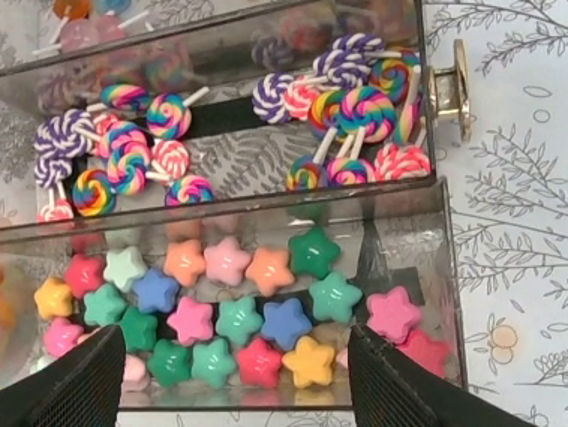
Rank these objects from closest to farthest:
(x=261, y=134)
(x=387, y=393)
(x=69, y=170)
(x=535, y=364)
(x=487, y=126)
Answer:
(x=387, y=393) < (x=535, y=364) < (x=487, y=126) < (x=261, y=134) < (x=69, y=170)

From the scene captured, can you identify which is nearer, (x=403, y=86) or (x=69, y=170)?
(x=403, y=86)

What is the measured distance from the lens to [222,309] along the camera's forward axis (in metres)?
0.28

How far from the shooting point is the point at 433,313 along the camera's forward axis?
0.26m

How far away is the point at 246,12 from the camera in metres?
0.25

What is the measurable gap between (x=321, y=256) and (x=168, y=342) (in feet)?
0.29

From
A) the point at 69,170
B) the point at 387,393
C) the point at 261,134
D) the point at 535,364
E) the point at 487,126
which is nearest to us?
the point at 387,393

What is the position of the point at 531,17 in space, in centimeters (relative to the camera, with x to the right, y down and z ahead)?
(10.9, -8.7, 27.6)

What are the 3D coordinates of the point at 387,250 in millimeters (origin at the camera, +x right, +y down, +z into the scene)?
(47, 17, 273)

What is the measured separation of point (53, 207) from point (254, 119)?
0.13 metres

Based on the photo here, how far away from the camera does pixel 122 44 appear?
26.6 centimetres

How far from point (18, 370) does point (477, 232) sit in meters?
0.25

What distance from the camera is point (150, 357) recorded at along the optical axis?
285 mm

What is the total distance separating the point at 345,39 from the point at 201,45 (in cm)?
6.5

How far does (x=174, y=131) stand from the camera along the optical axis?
1.009 feet

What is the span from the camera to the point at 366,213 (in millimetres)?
259

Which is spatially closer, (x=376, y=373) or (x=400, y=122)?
(x=376, y=373)

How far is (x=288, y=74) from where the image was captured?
304 millimetres

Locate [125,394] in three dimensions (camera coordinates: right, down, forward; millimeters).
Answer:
(-79, 90, 283)

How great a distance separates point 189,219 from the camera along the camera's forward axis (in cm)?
24.3

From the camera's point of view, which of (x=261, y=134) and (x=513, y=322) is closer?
(x=513, y=322)

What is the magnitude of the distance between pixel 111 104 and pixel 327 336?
164 mm

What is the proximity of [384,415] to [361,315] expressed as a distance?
0.518 feet
